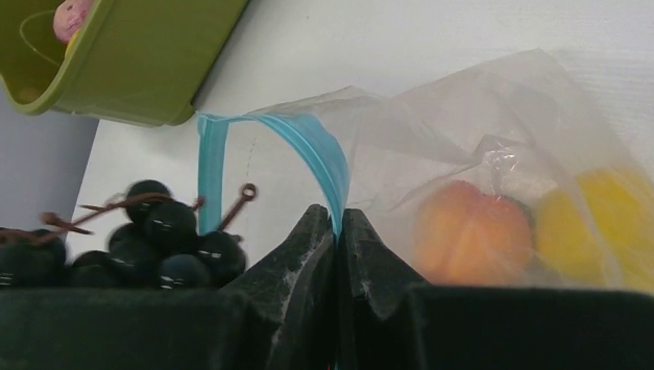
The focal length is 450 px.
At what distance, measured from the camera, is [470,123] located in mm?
351

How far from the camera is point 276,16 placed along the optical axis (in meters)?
0.50

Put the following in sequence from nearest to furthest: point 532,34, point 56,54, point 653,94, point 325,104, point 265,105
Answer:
point 653,94
point 532,34
point 325,104
point 265,105
point 56,54

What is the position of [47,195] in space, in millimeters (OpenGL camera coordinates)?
(-429, -15, -705)

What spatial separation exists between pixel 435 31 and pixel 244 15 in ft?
0.82

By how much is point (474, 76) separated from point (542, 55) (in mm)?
53

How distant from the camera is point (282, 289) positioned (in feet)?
0.27

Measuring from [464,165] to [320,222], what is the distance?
24.7 cm

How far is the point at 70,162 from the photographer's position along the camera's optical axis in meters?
0.71

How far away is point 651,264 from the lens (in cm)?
27.0

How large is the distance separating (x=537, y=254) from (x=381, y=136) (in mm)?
162

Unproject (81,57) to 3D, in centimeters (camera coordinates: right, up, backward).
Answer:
(-22.2, 11.6, -40.8)

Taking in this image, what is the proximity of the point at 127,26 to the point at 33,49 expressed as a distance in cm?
25.2

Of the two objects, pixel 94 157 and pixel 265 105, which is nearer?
pixel 265 105

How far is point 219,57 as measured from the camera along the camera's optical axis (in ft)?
1.78

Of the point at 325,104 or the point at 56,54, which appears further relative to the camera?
the point at 56,54

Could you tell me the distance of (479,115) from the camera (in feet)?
1.14

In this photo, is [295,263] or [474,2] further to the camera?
[474,2]

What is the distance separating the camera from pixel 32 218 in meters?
0.70

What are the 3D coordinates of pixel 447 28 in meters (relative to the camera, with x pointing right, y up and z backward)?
(0.105, 0.135, -0.377)

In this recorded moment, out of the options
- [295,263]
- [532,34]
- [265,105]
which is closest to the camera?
[295,263]

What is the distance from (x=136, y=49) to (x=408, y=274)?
0.43 meters

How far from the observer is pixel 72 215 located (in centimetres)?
73.6
